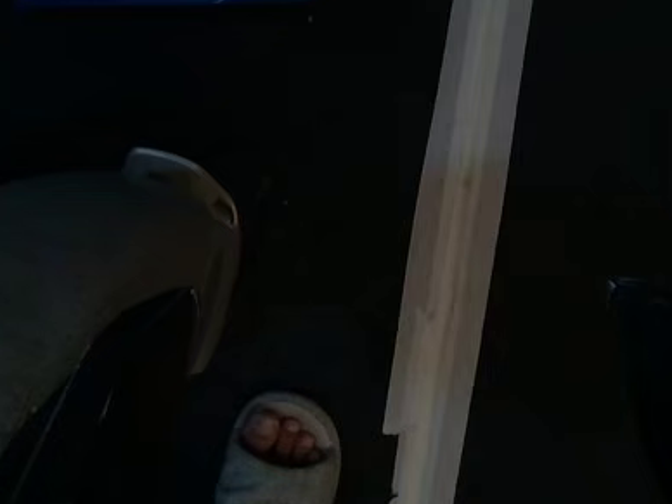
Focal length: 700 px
Estimate the distance between the camera and point column 562, row 40. In cm, please. A rough figure will do.
=> 56 centimetres.
For this image, determine the depth of point column 485, row 300. In cm, please. A rough figure will do.
=> 60 centimetres.
How far into the scene is point column 295, row 58, counting from the camera, in cm? A rough figure will do.
=> 55 centimetres.
From the camera, how far is point column 231, row 463, in cm? A rough figure will do.
=> 61 centimetres.
Between point column 340, row 224 and point column 485, row 300, what's the distance, in cm? A rough figure will do.
=> 14 centimetres.
Where along the depth axis is point column 478, row 335, counting from the camera, in cm? A rough figure will do.
=> 60 centimetres.
the depth at point column 340, row 224, in cm? A rough figure will do.
=> 58 centimetres.
